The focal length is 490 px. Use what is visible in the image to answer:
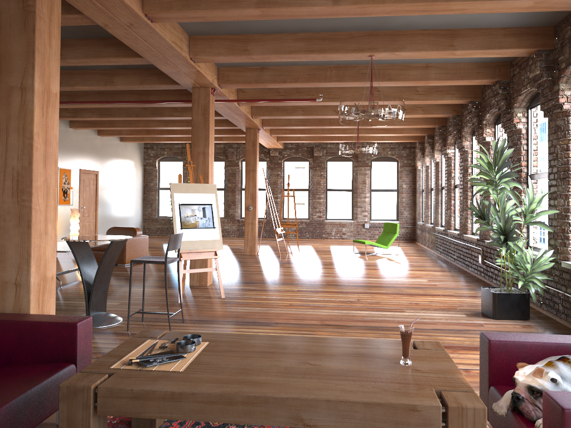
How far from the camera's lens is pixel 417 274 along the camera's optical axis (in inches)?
358

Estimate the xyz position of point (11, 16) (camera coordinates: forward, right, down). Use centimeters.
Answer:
(328, -182, -116)

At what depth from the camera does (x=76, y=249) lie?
5.27 metres

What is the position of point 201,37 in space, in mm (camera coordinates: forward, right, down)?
(6166, -1055, -1918)

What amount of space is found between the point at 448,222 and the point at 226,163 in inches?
322

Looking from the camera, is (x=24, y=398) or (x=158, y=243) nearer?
(x=24, y=398)

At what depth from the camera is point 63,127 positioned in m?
12.3

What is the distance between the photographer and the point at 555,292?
5.72m

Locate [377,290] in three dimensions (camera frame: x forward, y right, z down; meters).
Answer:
(7.46, 1.38, 1.49)

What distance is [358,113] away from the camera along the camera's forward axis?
5717 millimetres

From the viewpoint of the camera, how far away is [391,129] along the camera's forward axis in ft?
43.0

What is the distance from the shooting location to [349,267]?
10.0 m

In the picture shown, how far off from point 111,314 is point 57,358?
8.28 ft

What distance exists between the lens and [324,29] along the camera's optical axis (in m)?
5.92

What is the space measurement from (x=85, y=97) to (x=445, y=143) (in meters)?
7.88

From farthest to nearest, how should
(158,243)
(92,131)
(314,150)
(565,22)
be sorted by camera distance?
1. (314,150)
2. (158,243)
3. (92,131)
4. (565,22)

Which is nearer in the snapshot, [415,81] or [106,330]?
[106,330]

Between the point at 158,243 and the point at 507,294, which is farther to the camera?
the point at 158,243

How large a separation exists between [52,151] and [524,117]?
6.22 m

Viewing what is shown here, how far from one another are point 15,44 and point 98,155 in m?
11.4

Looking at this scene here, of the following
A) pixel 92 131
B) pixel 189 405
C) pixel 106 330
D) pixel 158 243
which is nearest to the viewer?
pixel 189 405

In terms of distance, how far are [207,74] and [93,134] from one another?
7986mm

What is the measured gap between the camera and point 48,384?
8.70 ft
